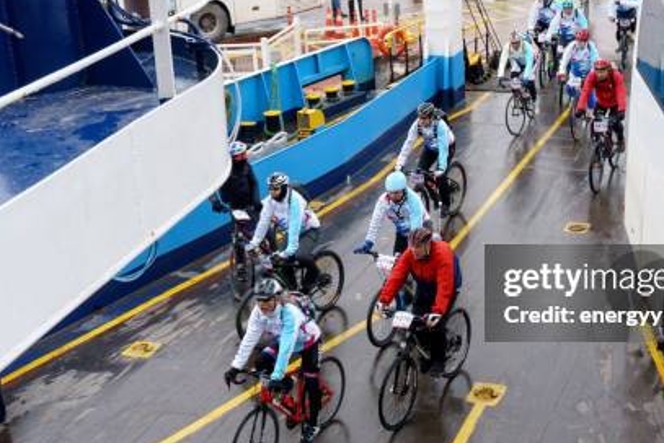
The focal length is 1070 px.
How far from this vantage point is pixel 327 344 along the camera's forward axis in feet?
37.8

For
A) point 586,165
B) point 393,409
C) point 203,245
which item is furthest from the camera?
point 586,165

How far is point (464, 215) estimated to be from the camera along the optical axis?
1494 cm

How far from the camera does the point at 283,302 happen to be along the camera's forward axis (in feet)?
29.1

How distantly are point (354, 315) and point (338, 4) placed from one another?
16930 mm

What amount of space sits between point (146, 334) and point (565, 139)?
29.4 feet

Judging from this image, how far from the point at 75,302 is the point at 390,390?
5.51 m

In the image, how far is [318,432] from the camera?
9.75m

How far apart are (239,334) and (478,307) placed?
8.92 feet

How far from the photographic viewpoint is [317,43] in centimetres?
2142

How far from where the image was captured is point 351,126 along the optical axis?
1692 centimetres

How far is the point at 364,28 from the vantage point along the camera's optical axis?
878 inches

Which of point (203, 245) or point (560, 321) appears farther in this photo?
point (203, 245)

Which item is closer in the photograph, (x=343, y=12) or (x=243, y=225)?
(x=243, y=225)

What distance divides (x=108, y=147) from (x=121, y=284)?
8366 mm

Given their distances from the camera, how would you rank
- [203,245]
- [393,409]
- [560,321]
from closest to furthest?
[393,409]
[560,321]
[203,245]

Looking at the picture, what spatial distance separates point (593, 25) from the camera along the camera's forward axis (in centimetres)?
2625

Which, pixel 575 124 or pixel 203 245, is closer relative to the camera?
pixel 203 245

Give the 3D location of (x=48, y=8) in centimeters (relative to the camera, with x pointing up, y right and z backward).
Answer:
(129, -172, -654)

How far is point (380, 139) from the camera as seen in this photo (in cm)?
1826

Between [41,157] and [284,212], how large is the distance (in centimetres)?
593

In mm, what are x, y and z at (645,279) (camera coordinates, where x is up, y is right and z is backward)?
(-614, 3305, -11112)

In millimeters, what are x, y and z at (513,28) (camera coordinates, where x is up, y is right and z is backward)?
(4720, 4418, -25691)
